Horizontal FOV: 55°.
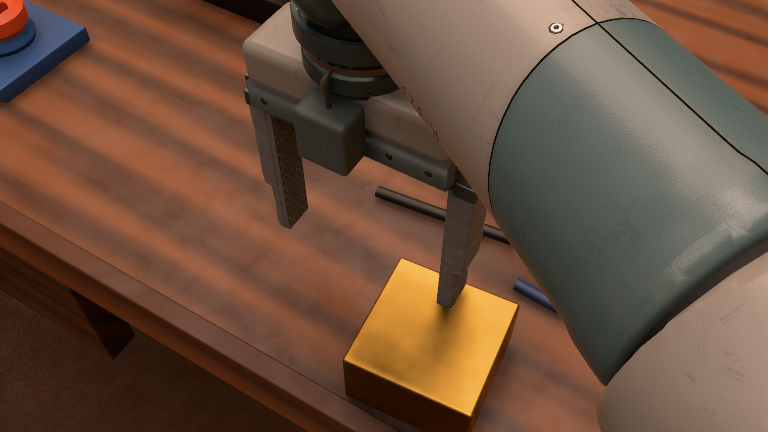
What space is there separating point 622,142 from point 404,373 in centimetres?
31.5

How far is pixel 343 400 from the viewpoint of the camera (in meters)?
0.500

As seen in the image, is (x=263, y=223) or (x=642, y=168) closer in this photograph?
(x=642, y=168)

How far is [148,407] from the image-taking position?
1321mm

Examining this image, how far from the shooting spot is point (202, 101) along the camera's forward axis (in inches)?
27.43

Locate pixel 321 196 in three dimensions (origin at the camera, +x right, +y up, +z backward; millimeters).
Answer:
(-53, 17, -626)

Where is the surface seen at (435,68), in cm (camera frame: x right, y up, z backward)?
(1.6, 4.5, -22.2)

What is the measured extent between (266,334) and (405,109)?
25.1cm

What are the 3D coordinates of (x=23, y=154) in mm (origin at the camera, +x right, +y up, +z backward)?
(-320, 55, -654)

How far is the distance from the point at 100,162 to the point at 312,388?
11.69 inches

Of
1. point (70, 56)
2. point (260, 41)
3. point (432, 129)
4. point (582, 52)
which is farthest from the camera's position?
point (70, 56)

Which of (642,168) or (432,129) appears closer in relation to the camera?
(642,168)

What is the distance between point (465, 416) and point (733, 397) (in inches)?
12.73

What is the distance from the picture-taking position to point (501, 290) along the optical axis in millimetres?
569

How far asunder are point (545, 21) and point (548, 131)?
0.112 feet

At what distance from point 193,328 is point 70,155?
229mm

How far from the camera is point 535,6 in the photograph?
0.205 m

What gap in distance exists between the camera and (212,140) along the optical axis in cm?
66.5

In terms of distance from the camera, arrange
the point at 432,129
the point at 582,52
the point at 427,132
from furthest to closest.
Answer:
the point at 427,132 > the point at 432,129 > the point at 582,52

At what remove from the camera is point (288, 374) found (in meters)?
0.512

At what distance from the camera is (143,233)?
601 millimetres

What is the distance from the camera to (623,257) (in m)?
0.169

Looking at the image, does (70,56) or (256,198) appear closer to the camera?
(256,198)
